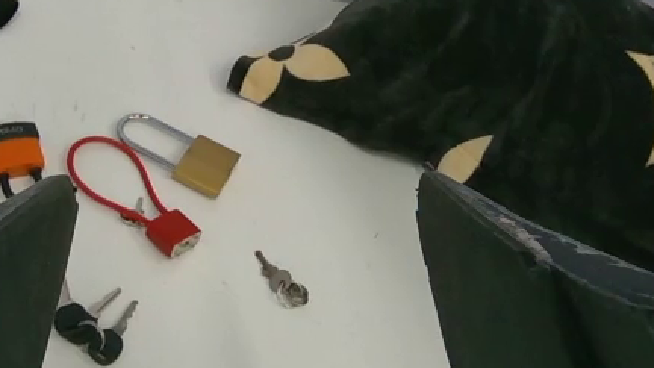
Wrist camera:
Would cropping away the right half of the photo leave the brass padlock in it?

Yes

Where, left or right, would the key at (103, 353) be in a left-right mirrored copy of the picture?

Right

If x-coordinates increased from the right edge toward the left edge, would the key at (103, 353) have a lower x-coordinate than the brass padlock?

No

